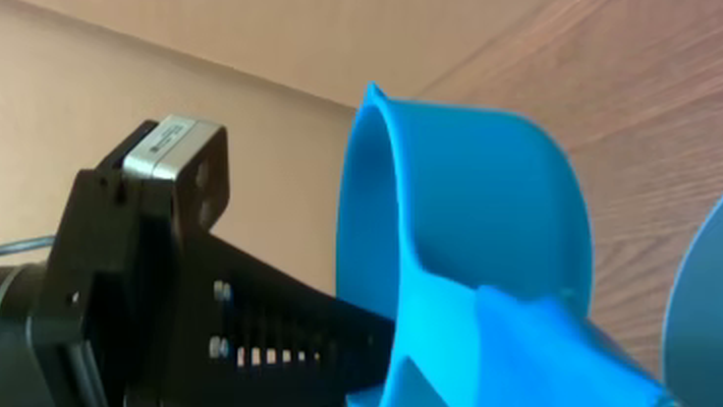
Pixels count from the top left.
* **the surface at (x=645, y=168) camera range:** 47 centimetres
* **estimated depth of the surface at (x=209, y=67):** 88 centimetres
* **the surface at (x=73, y=24)/the surface at (x=154, y=297) closer to camera:** the surface at (x=154, y=297)
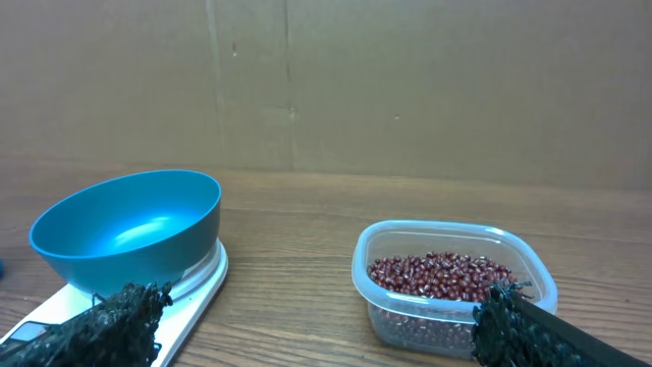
* **the surface at (x=235, y=137) camera range:** 65 centimetres
* **estimated depth of the surface at (x=449, y=303):** 24 centimetres
* **the surface at (x=418, y=308)/the surface at (x=356, y=336) closer to camera:** the surface at (x=418, y=308)
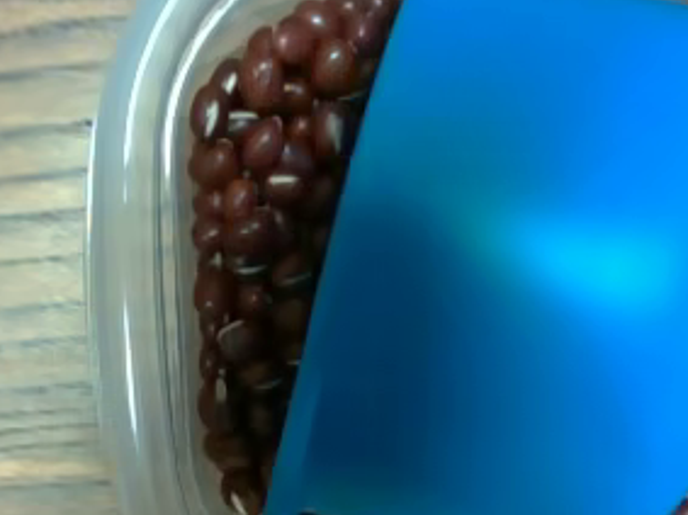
* **the surface at (x=494, y=217) camera range:** 12 centimetres
* **estimated depth of the surface at (x=246, y=273):** 15 centimetres
* **the surface at (x=166, y=93)/the surface at (x=402, y=377) closer to camera:** the surface at (x=402, y=377)
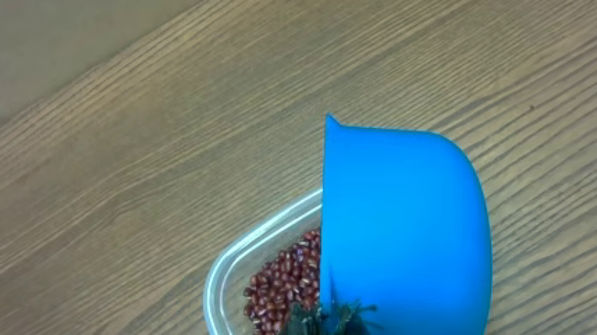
* **the surface at (x=167, y=150) camera range:** 42 centimetres
* **estimated depth of the surface at (x=322, y=128):** 39 centimetres
* **the surface at (x=543, y=196)/the surface at (x=235, y=192) closer to camera:** the surface at (x=543, y=196)
